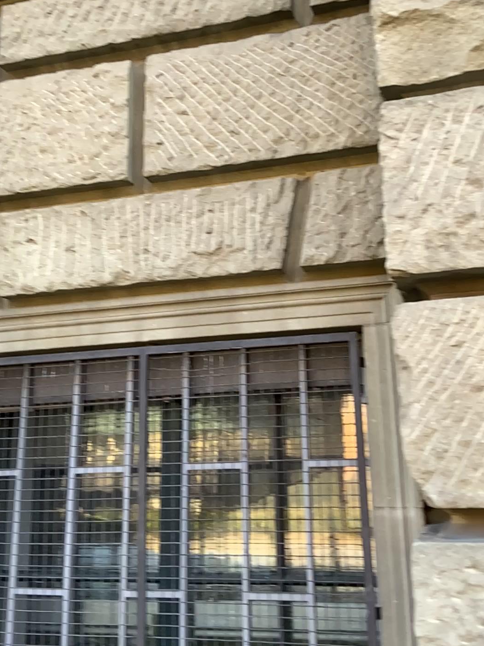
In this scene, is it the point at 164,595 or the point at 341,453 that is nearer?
the point at 341,453

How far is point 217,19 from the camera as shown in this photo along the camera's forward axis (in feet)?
7.84

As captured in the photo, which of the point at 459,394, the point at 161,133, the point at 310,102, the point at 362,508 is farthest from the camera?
the point at 161,133

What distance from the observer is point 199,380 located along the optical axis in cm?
239

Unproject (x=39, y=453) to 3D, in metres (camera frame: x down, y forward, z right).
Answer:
(0.42, 2.47, -0.66)

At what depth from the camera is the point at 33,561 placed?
2413 mm

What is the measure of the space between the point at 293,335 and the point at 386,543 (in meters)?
0.65

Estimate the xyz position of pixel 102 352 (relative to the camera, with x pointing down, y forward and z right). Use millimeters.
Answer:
(95, 2430, -455)

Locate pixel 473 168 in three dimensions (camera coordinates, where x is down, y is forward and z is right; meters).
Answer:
(-0.35, 1.64, 0.53)

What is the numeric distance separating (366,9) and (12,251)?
141 centimetres

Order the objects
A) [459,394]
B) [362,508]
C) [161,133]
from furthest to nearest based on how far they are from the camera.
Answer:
1. [161,133]
2. [362,508]
3. [459,394]

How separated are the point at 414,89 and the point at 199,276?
86cm

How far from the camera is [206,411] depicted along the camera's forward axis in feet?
7.71

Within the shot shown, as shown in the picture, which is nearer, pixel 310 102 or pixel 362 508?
pixel 362 508

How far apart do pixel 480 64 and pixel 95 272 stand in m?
1.31

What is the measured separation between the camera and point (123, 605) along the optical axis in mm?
2262

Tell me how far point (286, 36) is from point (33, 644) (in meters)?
2.07

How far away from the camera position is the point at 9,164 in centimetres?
255

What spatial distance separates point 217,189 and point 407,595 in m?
1.29

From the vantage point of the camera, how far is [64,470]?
2.40 m

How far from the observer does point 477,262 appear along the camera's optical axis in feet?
5.29

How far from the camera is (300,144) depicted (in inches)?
87.2
